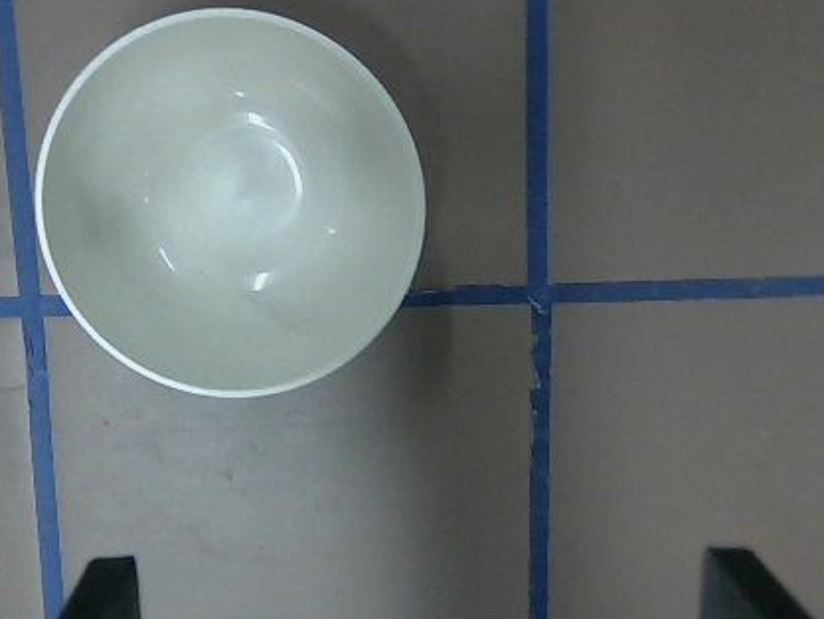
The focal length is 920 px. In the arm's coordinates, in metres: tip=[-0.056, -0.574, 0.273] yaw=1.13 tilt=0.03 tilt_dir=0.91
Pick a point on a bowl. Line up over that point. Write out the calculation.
Bowl: at (230, 190)
Going straight down, the gripper lands at: (359, 311)
Offset right in the image ≈ -0.057 m
Offset up in the image ≈ 0.051 m
Image right, in the arm's axes = (cos(yaw), sin(yaw)) = (cos(1.13), sin(1.13)) = (0.427, 0.904)
Image up, in the arm's axes = (-sin(yaw), cos(yaw)) = (-0.904, 0.427)
Move = offset right · image right + offset up · image up = -0.057 · (0.427, 0.904) + 0.051 · (-0.904, 0.427) = (-0.070, -0.030) m
New position = tip + move = (-0.056, -0.574) + (-0.070, -0.030) = (-0.126, -0.604) m
Distance to move = √((-0.070)² + (-0.030)²) = 0.076 m
Already lined up (within 0.02 m)? 0.076 ≥ 0.02, so no
